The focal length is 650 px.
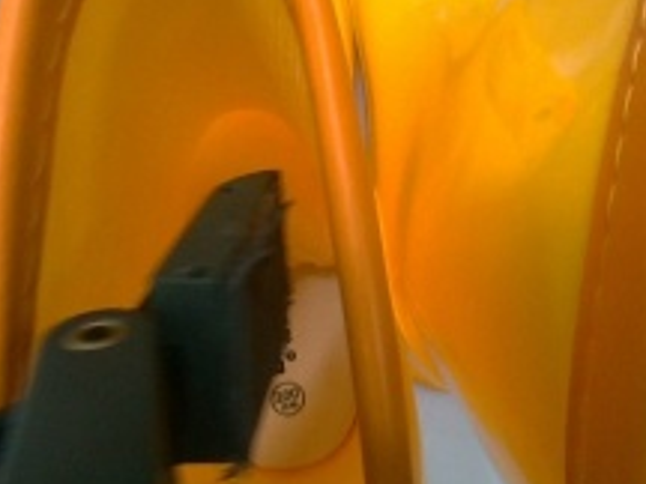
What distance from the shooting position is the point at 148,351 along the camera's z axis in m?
0.074

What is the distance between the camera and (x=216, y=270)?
8.1cm

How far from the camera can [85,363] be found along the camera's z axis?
72mm

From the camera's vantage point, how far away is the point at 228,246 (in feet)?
0.285

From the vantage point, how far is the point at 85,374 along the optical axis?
0.232 feet

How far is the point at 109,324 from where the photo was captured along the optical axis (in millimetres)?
79

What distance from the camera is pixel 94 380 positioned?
2.74 inches
